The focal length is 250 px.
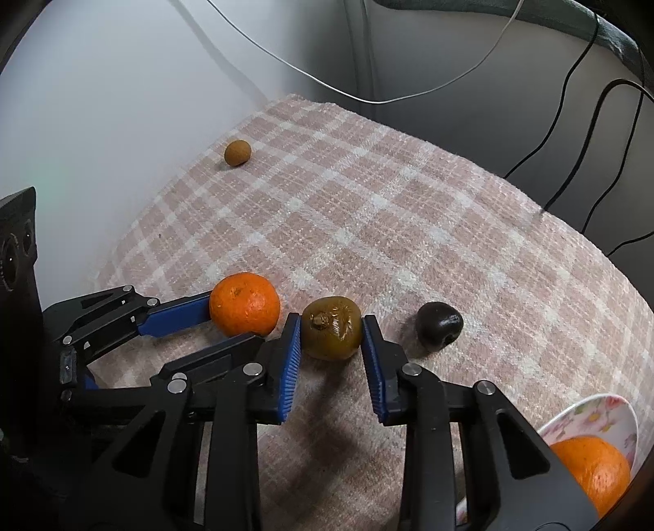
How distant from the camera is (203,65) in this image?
7.30 inches

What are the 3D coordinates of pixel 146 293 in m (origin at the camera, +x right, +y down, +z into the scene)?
(-0.151, 0.029, 0.167)

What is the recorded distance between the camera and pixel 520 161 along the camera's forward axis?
9.45 inches

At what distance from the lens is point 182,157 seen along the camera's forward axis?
0.238 m

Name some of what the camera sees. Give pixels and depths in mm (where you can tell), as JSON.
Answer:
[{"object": "floral plate", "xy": [593, 413]}, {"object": "small brown round fruit", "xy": [237, 152], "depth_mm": 214}, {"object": "wrinkled olive-brown fruit", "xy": [332, 333], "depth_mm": 107}, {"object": "orange", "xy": [244, 303], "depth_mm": 120}]

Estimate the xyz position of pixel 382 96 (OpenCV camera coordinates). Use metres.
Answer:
(0.087, -0.266, 0.346)

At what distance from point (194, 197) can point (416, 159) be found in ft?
0.674

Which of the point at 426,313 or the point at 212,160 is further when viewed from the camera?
the point at 212,160

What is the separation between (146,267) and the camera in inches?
7.14

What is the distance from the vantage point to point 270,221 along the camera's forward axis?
0.182 meters

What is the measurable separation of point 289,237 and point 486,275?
0.436 feet

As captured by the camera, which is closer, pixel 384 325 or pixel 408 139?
pixel 384 325

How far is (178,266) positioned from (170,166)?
13.9 cm

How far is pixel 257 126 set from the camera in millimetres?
252

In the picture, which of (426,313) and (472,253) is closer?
(426,313)

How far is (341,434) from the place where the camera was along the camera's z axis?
10.8 centimetres

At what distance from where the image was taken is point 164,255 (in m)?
0.184

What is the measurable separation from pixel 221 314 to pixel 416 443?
10.7cm
